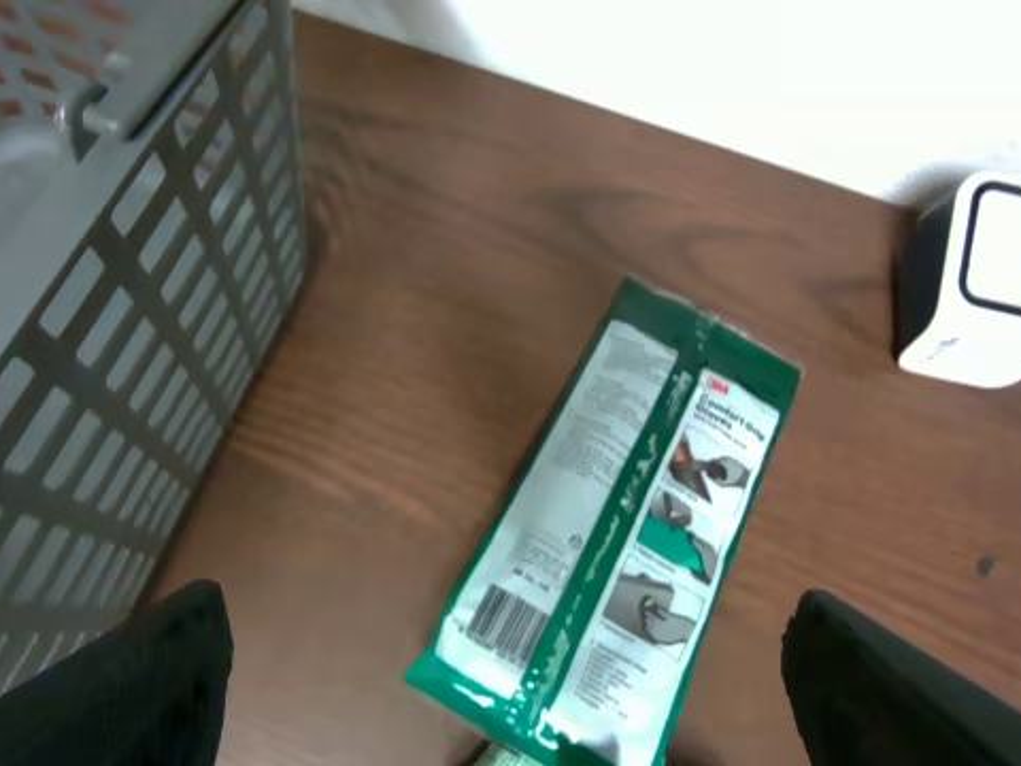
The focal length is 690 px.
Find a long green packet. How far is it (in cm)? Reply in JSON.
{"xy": [558, 658], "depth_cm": 36.1}
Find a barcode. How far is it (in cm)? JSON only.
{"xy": [505, 626], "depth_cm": 36.3}
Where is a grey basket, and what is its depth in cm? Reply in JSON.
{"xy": [47, 392], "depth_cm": 19.2}
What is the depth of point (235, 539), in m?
0.40
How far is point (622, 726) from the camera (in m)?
0.35
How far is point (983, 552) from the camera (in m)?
0.45
